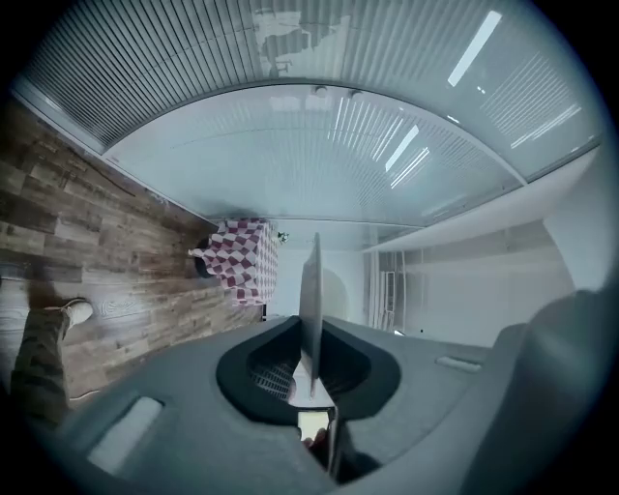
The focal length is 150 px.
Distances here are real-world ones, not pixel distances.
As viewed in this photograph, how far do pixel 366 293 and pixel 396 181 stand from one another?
3.50m

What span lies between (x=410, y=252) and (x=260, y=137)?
11.213 feet

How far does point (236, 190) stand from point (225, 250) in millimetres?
450

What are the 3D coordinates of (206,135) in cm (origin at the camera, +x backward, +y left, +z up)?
(-41.9, 40.1, 43.7)

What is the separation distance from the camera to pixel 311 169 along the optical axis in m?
0.67

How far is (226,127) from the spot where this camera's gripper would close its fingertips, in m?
0.65

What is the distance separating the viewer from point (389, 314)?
2.99 m

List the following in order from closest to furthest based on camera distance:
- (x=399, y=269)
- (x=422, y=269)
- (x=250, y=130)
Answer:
(x=250, y=130) → (x=422, y=269) → (x=399, y=269)

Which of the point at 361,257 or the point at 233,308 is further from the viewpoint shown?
the point at 361,257

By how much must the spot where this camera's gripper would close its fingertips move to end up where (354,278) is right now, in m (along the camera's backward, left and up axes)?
(-3.536, -1.178, -0.780)

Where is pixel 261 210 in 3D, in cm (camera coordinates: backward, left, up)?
(-118.1, 39.8, 31.0)

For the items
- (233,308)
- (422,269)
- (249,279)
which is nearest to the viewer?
(249,279)

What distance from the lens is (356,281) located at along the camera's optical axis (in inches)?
143.45

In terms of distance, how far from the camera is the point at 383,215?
3.878 feet

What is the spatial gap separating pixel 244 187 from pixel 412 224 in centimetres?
161.5

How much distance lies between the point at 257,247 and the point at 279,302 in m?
2.89

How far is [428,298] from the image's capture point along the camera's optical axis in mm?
2228

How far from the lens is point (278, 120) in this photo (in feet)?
1.31

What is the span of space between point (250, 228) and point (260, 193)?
13.66 inches

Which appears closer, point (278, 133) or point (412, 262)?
point (278, 133)

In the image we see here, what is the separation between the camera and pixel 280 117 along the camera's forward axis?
0.39m

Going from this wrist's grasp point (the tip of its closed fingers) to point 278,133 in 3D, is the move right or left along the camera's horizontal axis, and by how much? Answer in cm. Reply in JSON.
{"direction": "left", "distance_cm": 12.2}

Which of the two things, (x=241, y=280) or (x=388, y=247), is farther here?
(x=388, y=247)

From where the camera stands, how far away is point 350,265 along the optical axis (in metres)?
3.66

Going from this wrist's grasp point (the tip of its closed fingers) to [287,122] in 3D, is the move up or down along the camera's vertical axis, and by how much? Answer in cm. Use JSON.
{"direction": "up", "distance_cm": 48.2}

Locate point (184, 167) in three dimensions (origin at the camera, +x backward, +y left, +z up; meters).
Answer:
(-0.570, 0.651, 0.416)

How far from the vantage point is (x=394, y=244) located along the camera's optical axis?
7.750ft
